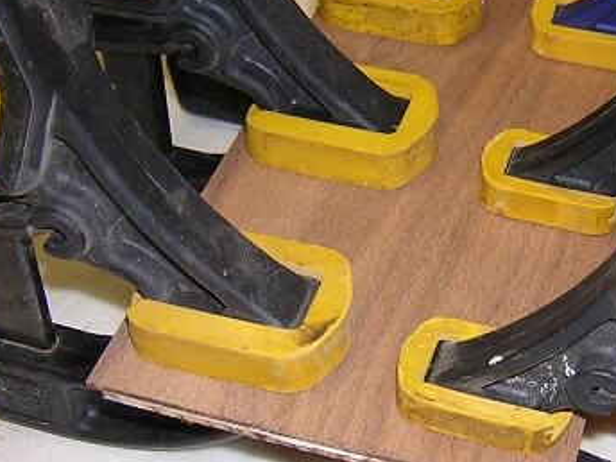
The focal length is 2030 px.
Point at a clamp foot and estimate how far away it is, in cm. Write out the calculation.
Location: (253, 339)
Edge pixels: (138, 351), (348, 312)
Size in the image = √((348 − 138)² + (351 − 312)²) = 214 px
Physical size ≈ 4.3 cm
Depth = focal length × physical size / size in the image = 2030 × 4.3 / 214 = 40.8 cm
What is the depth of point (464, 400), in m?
0.399
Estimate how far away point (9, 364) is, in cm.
43.5
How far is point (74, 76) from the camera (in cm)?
37.9
